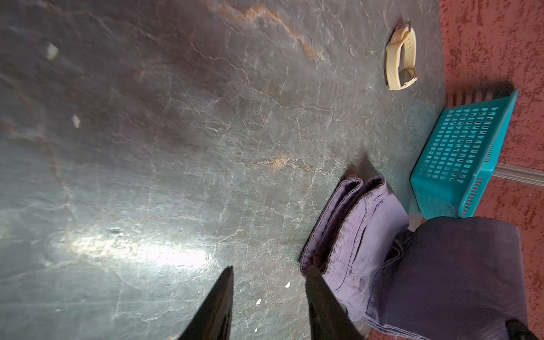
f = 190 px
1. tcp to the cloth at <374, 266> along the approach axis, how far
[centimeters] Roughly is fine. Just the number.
19
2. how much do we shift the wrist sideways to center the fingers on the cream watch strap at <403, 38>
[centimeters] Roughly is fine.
right: 17
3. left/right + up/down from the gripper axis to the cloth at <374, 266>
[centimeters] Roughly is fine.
right: 20, down: 23
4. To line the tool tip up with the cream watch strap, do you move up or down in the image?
up
